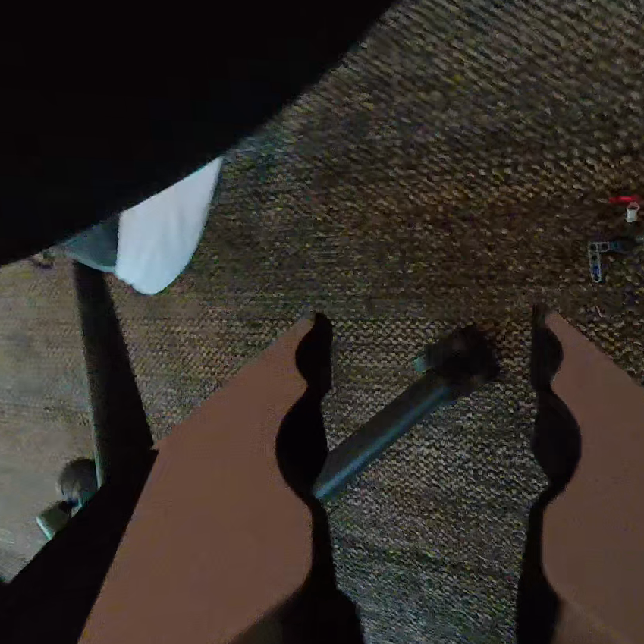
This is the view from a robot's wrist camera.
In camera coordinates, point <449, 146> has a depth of 48.5 cm.
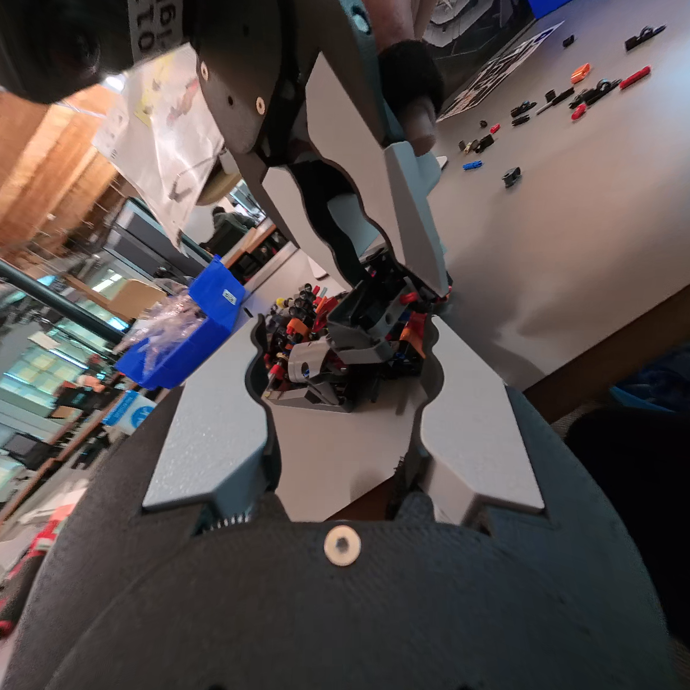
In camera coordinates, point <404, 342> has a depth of 15.0 cm.
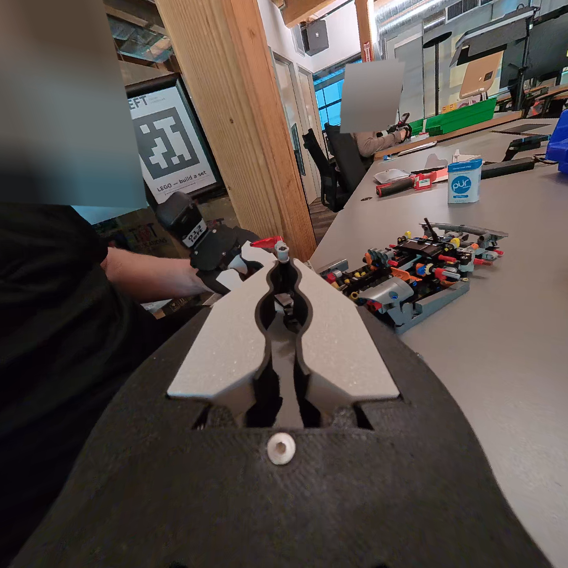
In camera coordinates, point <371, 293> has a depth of 22.3 cm.
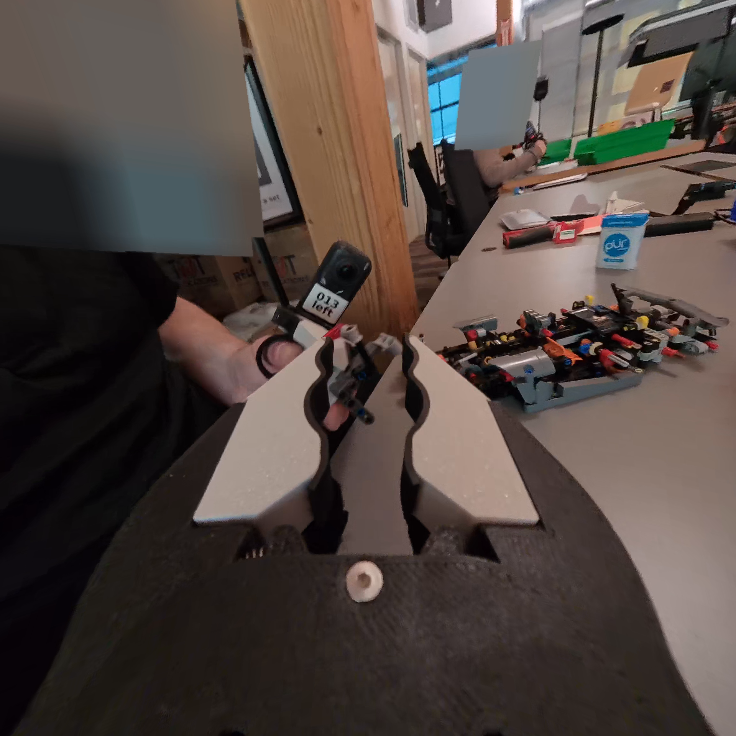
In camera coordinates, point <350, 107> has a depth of 53.8 cm.
